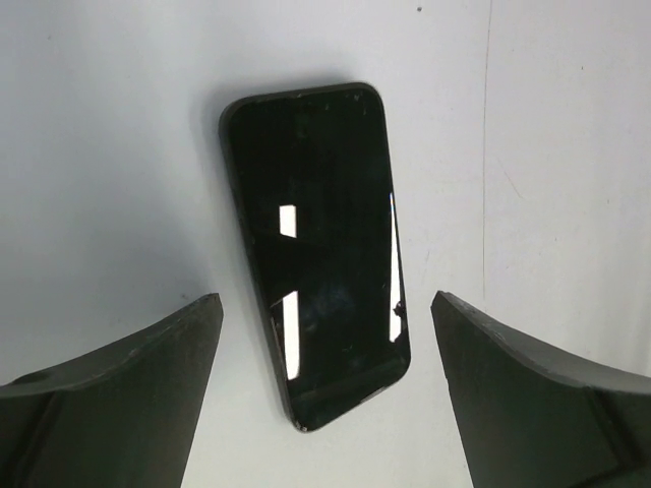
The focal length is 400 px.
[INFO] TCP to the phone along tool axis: 27 millimeters
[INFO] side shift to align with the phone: 4 millimeters to the left
